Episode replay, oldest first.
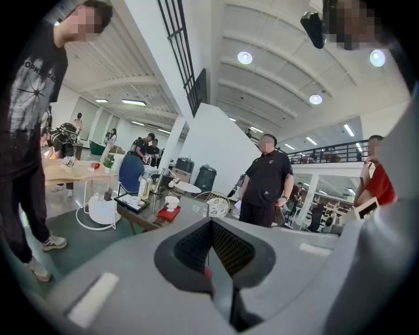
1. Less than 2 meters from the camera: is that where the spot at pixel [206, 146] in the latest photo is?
no
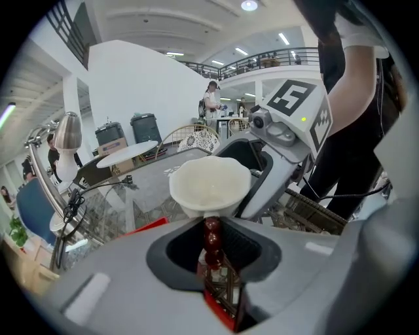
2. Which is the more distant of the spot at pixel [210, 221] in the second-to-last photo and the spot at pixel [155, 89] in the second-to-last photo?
spot at pixel [155, 89] in the second-to-last photo
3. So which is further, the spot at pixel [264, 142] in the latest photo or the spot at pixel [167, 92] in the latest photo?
spot at pixel [167, 92] in the latest photo
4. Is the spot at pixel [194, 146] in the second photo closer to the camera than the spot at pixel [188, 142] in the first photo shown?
yes
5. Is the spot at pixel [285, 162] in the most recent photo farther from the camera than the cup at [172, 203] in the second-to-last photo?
no
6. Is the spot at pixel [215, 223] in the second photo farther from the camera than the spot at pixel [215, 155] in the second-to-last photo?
no
